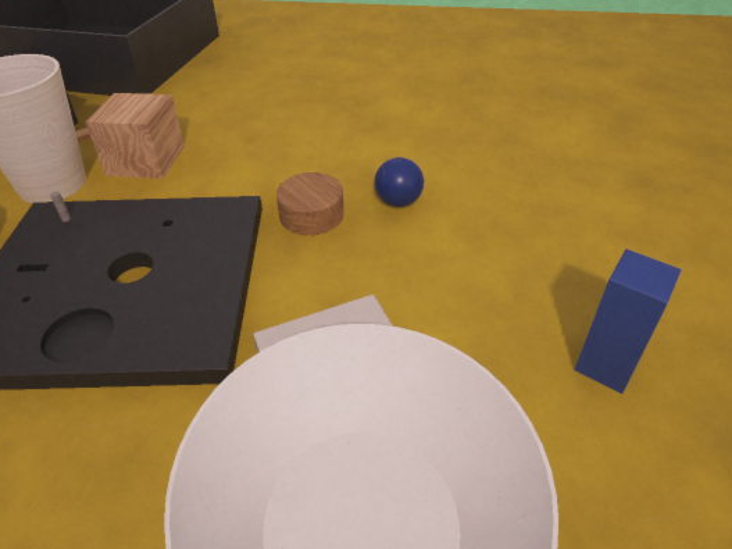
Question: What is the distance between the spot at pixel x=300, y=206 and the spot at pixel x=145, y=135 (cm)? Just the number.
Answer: 16.7

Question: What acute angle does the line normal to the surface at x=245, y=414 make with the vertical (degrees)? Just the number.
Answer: 59

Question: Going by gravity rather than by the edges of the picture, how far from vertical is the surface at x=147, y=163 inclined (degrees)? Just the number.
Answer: 0

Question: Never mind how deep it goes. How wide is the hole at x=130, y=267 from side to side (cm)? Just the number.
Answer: 3.3

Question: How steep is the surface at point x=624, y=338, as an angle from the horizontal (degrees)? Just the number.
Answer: 90

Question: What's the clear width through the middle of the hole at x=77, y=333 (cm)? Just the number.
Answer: 4.5

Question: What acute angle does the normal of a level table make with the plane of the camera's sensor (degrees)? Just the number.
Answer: 45

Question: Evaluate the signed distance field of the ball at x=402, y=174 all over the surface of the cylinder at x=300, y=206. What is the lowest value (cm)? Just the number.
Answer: 2.8

